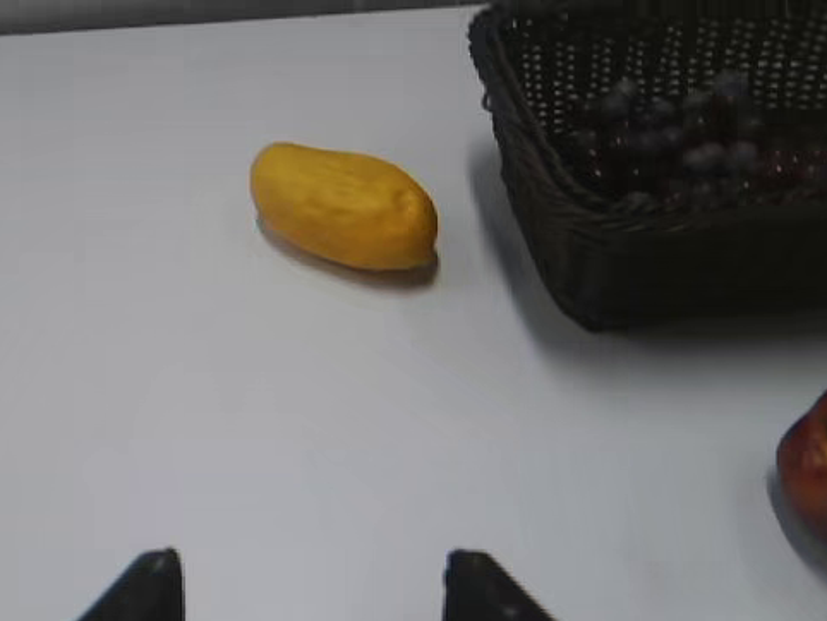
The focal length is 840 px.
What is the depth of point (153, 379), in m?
0.449
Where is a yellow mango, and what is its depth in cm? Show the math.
Pixel: (342, 208)
Edge pixels: (253, 198), (438, 223)
Apparent size = sqrt((438 - 253)^2 + (223 - 198)^2) = 187 px
Real size ≈ 10.9 cm
Depth = focal length * real size / apparent size = 840 * 10.9 / 187 = 49.0 cm
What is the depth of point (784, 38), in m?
0.506
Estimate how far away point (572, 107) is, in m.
0.517
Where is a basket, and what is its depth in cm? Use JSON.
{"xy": [656, 282], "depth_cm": 41.3}
